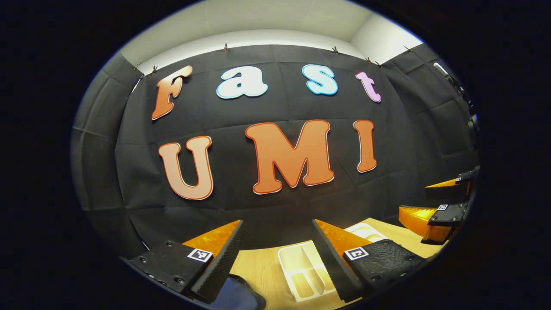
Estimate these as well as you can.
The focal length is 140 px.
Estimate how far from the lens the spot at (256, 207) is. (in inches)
22.1 inches

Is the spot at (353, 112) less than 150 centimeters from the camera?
yep

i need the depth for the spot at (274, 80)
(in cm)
57.2 centimeters

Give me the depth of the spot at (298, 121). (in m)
0.575 meters

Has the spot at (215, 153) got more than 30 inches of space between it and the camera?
nope

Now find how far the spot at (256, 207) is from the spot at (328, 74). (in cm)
88.6 centimeters

